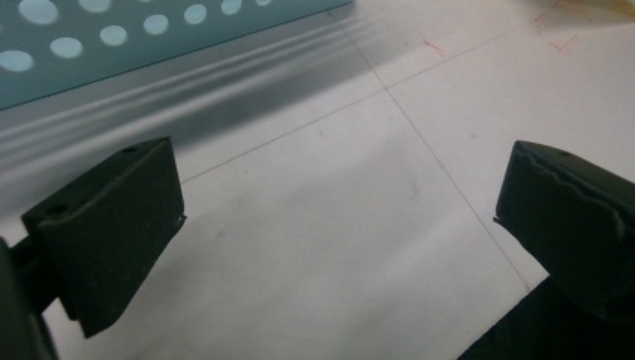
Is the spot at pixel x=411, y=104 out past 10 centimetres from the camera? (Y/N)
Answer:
Y.
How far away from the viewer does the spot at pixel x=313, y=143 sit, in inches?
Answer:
That's 5.5 inches.
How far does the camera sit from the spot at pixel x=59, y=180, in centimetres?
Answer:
I'd say 11.6 centimetres.
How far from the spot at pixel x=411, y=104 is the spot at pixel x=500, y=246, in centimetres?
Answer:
I'd say 7.6 centimetres.
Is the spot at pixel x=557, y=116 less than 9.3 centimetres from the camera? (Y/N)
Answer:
N.
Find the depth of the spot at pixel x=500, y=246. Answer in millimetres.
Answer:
140 millimetres.
